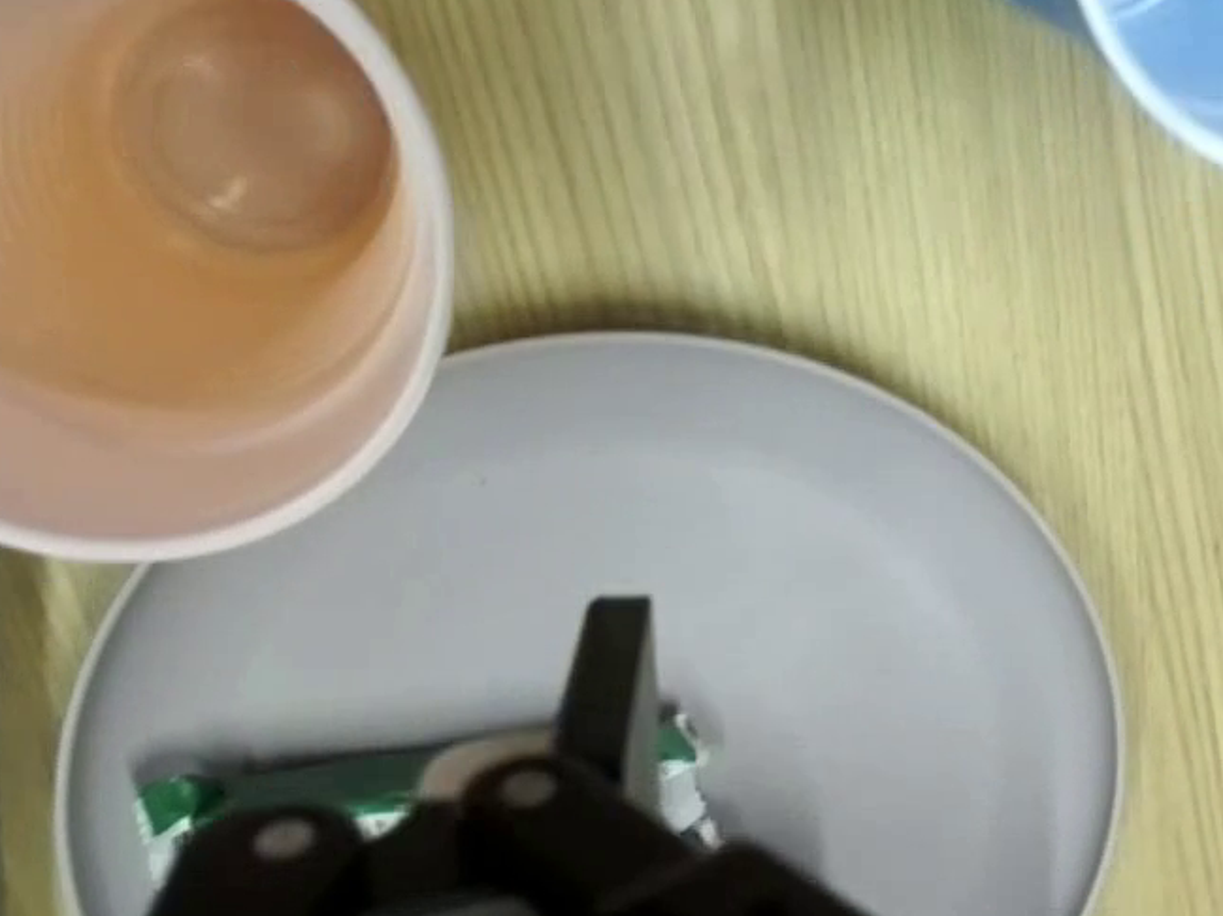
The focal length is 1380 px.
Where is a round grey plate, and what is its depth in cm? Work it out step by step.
Position in the image: (692, 472)
Endpoints: (88, 656), (1102, 640)
Size in pixels = sqrt((1102 - 88)**2 + (656 - 640)**2) = 1014 px
Actual size ~ 24.3 cm
Depth = focal length * actual size / size in pixels = 1380 * 24.3 / 1014 = 33.1 cm
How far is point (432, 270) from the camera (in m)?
0.192
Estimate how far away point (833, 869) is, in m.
0.378
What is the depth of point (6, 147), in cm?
23.6
